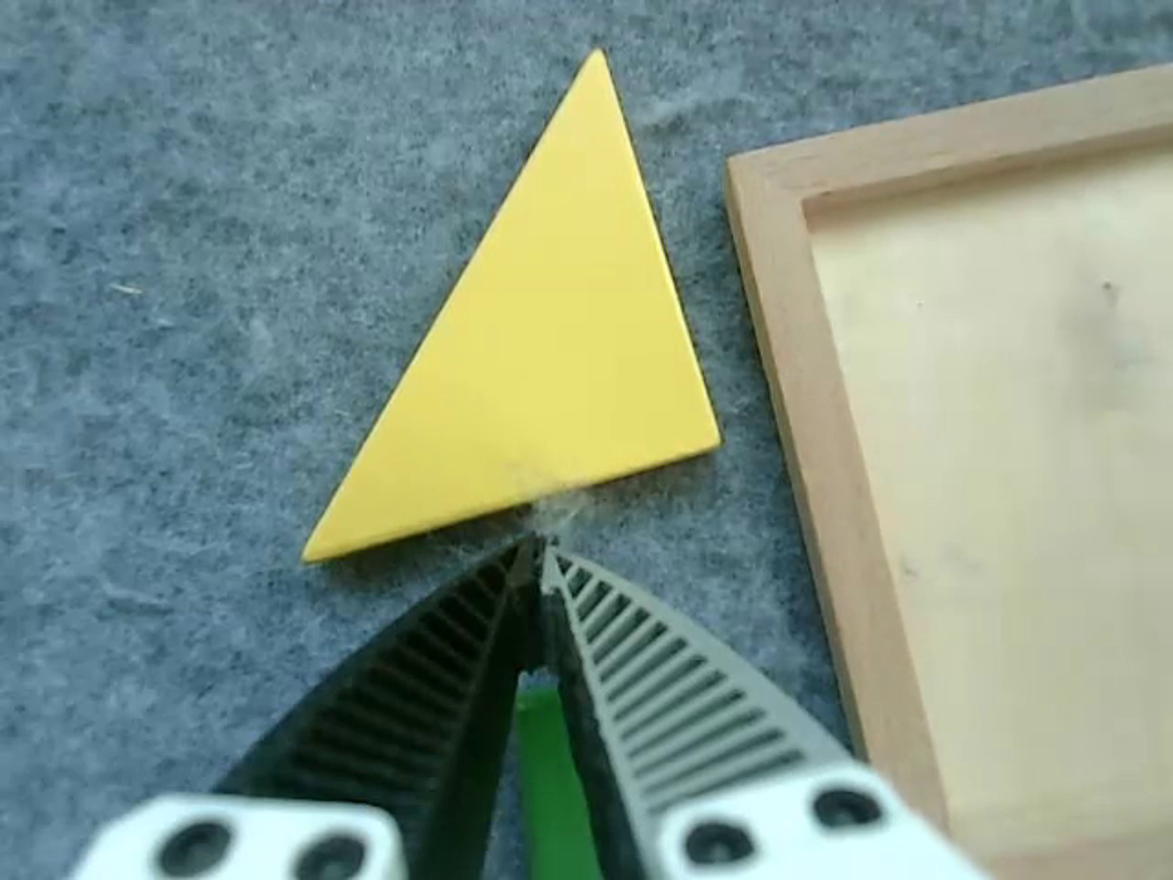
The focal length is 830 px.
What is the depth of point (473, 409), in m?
0.129
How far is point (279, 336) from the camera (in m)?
0.140
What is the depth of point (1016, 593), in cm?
13.0
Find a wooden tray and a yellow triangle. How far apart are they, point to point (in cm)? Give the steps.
Wooden tray: at (959, 270), depth: about 13.4 cm
Yellow triangle: at (552, 380), depth: about 12.9 cm
Gap across the image: about 6.8 cm
Depth gap = 13.4 - 12.9 = 0.5 cm
Distance = sqrt(gap across the image^2 + depth gap^2) = sqrt(6.8^2 + 0.5^2) = 6.8 cm
